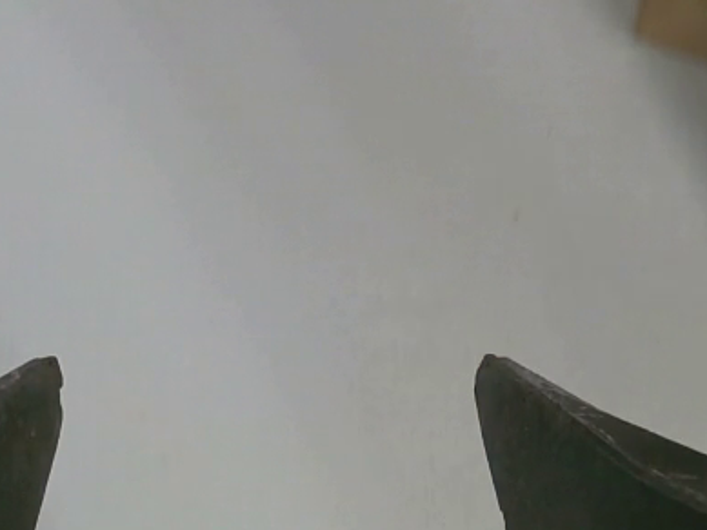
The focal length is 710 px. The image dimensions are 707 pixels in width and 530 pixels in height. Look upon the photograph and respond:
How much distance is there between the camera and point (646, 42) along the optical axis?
0.50 metres

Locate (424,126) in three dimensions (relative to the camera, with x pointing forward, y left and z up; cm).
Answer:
(44.3, -4.2, 8.5)

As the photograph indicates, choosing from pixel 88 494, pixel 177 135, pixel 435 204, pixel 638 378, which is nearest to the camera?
pixel 88 494

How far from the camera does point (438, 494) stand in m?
0.42

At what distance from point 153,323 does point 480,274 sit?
19.9cm

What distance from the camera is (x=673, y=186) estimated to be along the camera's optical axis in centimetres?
49.3

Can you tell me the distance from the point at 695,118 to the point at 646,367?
17.2 cm

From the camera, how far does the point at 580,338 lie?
461 millimetres

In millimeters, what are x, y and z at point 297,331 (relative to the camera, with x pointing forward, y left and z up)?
(405, 33, -38)

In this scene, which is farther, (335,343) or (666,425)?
(666,425)

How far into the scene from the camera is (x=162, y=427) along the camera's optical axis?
1.234ft

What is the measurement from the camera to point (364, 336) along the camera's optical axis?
0.42 m

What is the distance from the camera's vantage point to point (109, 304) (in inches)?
14.74

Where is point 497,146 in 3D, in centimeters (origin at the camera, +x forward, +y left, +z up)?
(45.7, -8.8, 7.4)

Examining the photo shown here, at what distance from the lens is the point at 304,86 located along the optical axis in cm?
42.2

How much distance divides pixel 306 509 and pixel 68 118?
25.5 cm

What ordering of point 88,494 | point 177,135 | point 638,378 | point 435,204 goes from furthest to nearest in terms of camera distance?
1. point 638,378
2. point 435,204
3. point 177,135
4. point 88,494

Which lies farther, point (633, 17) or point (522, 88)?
point (633, 17)

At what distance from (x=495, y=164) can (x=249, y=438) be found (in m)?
0.23

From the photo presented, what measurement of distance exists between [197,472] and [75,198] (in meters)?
0.16

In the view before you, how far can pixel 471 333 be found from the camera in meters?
0.44

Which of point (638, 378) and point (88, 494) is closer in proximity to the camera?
point (88, 494)

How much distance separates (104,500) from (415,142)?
27.3cm
